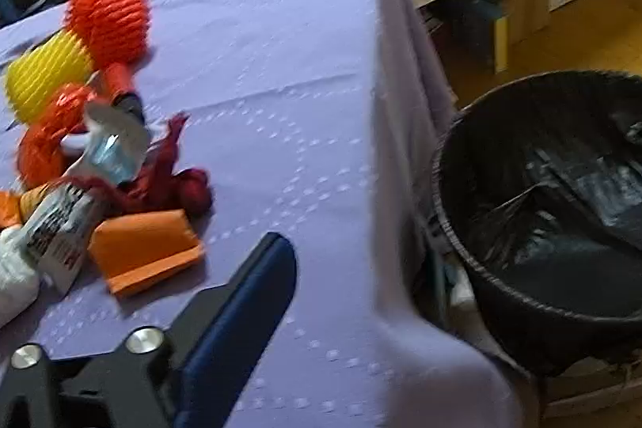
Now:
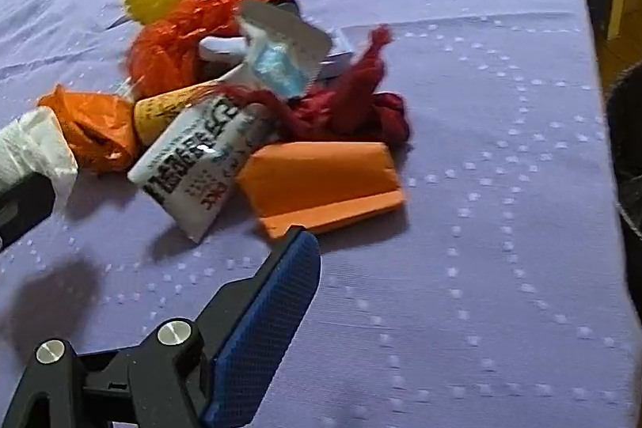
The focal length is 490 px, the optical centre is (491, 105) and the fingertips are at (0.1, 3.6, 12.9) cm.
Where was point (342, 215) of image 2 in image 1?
[158, 271]
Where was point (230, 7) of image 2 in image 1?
[81, 108]
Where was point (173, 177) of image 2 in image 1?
[43, 244]
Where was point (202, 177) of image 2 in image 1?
[62, 244]
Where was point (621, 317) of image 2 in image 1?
[369, 341]
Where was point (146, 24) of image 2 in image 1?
[29, 126]
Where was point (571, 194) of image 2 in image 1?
[329, 238]
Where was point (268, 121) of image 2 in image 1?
[105, 201]
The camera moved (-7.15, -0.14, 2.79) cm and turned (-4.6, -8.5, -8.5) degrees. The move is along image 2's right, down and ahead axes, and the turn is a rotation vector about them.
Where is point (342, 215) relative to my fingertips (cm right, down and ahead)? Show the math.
Same point in image 1: (158, 271)
Lens distortion: too large to triangulate
Estimated depth ≈ 15.8 cm
Right of the camera ≈ -5.1 cm
Down from the camera ≈ 3.8 cm
Offset = (right, down, depth) - fingertips = (-5.1, 3.8, 15.8) - (0.1, 3.6, 12.9) = (-5.2, 0.2, 2.9) cm
Between the fingers? no
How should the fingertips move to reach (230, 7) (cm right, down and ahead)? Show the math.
Same point in image 1: (81, 108)
Lens distortion: too large to triangulate
Estimated depth ≈ 20.7 cm
Right of the camera ≈ -12.5 cm
Down from the camera ≈ -4.7 cm
Offset = (right, down, depth) - fingertips = (-12.5, -4.7, 20.7) - (0.1, 3.6, 12.9) = (-12.6, -8.3, 7.8) cm
Between the fingers? no
